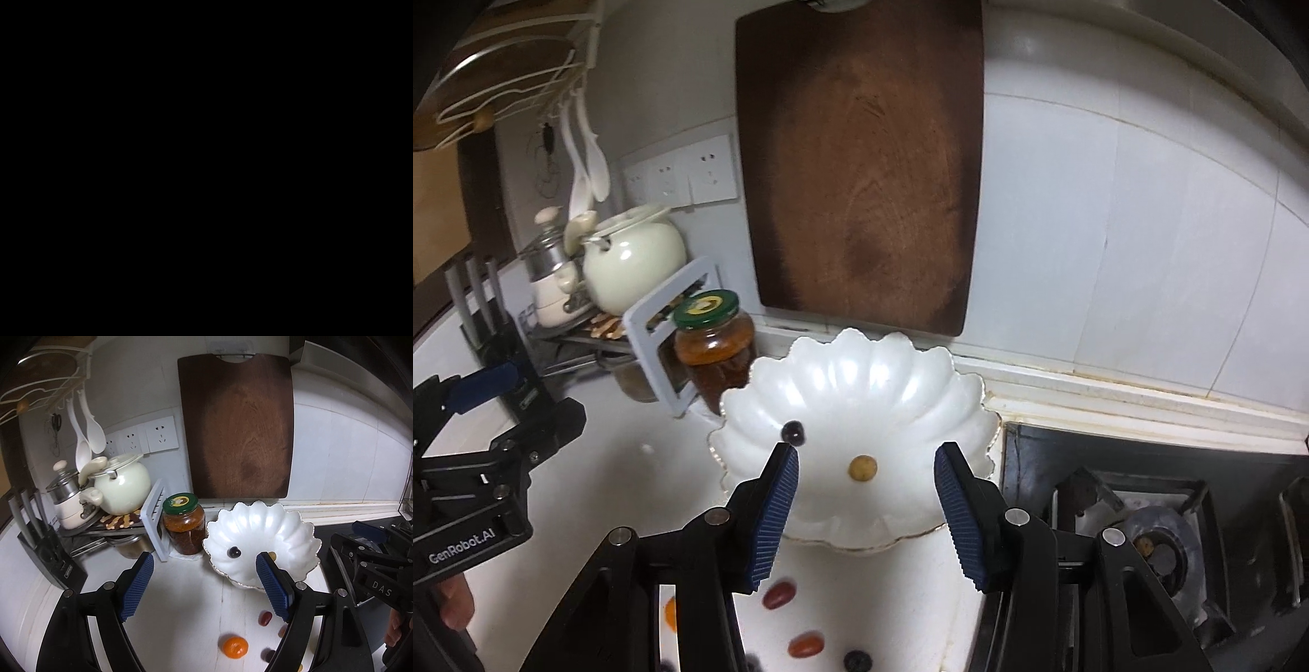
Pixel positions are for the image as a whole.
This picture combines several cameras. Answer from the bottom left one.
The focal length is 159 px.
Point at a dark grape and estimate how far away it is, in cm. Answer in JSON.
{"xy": [234, 552], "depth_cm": 36.8}
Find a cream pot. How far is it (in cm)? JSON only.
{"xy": [121, 489], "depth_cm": 31.8}
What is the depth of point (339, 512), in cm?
43.4
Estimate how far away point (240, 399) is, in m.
0.288
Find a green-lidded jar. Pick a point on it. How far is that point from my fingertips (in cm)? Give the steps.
Where the fingertips would meet: pixel (204, 552), depth ≈ 13.1 cm
Green-lidded jar: pixel (184, 524), depth ≈ 34.8 cm
Ahead = object depth - fingertip depth = 34.8 - 13.1 = 21.7 cm
Right of the fingertips ≈ -4.5 cm
Down from the fingertips ≈ -0.5 cm
Distance = √(ahead² + right² + down²) = √(21.7² + (-4.5)² + (-0.5)²) = 22.2 cm
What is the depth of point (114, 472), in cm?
29.1
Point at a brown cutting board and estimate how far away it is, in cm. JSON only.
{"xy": [237, 426], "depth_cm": 32.7}
